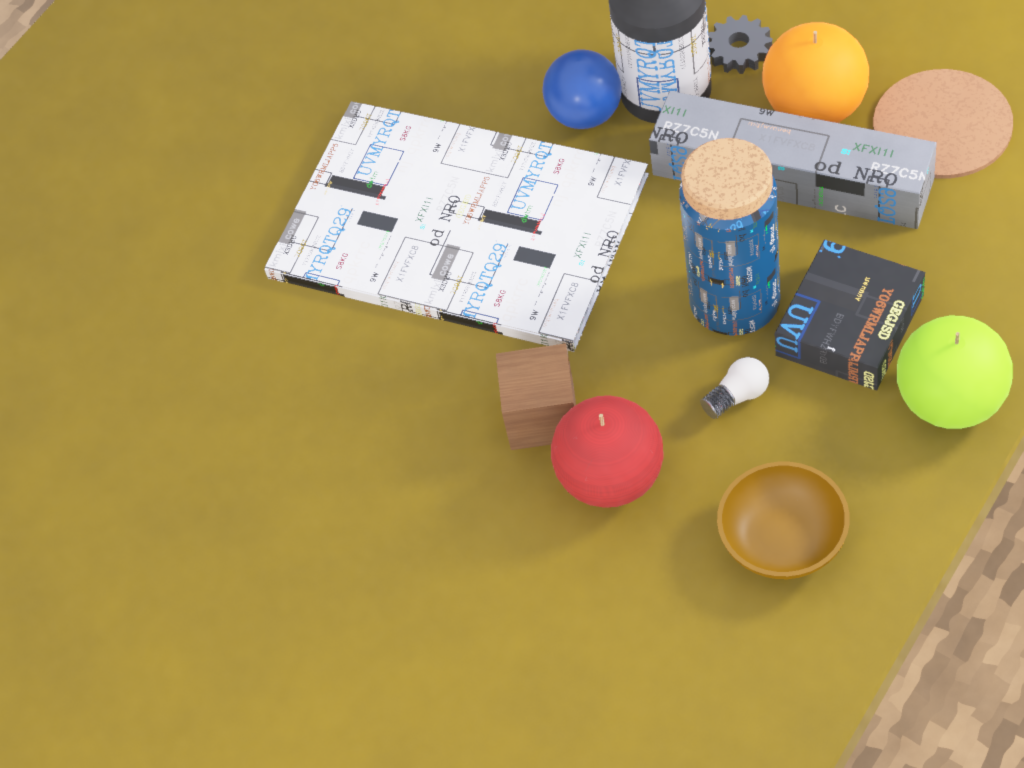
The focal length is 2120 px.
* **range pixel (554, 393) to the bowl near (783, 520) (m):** 0.17
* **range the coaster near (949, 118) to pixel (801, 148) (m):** 0.12
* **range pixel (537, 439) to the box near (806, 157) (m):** 0.27
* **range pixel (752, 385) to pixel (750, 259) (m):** 0.08
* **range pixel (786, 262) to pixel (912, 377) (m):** 0.16
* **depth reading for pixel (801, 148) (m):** 1.46
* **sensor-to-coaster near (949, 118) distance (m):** 1.50
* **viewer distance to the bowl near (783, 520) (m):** 1.34
